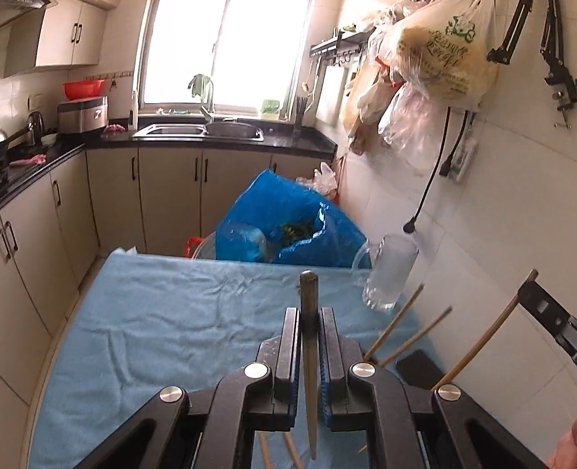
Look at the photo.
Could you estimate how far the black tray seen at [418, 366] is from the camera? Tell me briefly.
The distance from the camera to the black tray seen at [418, 366] is 43.0 centimeters.
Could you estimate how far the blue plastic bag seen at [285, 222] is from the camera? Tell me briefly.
The distance from the camera to the blue plastic bag seen at [285, 222] is 92.5 centimeters.
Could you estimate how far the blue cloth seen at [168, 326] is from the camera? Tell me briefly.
The distance from the camera to the blue cloth seen at [168, 326] is 44.2 centimeters.
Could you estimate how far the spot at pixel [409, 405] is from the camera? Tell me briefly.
The distance from the camera to the spot at pixel [409, 405] is 5.9 centimeters.
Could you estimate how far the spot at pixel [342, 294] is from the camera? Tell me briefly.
The distance from the camera to the spot at pixel [342, 294] is 60.3 centimeters.
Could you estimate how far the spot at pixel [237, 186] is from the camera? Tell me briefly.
The distance from the camera to the spot at pixel [237, 186] is 150.6 centimeters.
